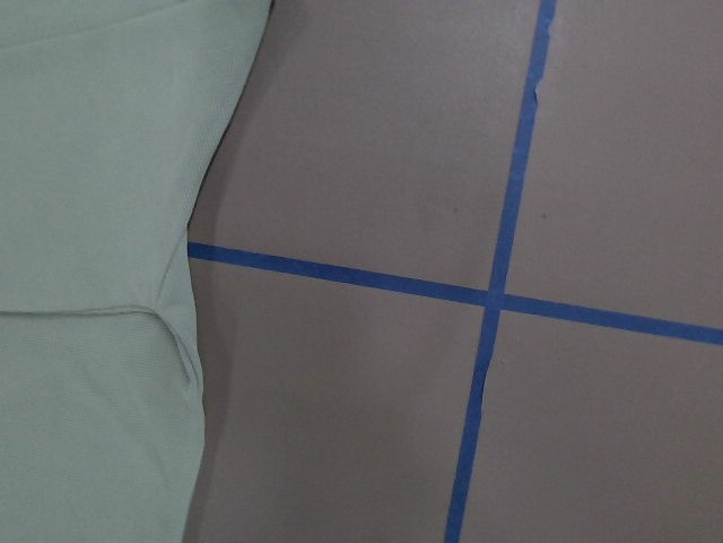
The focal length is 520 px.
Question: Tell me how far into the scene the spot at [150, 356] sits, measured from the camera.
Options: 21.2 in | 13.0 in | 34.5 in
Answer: 13.0 in

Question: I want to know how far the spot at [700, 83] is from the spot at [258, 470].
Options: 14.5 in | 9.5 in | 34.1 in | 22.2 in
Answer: 14.5 in

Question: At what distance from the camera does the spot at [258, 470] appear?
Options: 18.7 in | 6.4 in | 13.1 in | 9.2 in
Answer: 13.1 in

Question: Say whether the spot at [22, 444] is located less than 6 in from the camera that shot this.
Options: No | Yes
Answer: No

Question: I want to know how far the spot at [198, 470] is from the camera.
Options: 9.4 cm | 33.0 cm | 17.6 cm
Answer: 33.0 cm

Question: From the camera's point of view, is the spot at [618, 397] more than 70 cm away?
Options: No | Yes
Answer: No

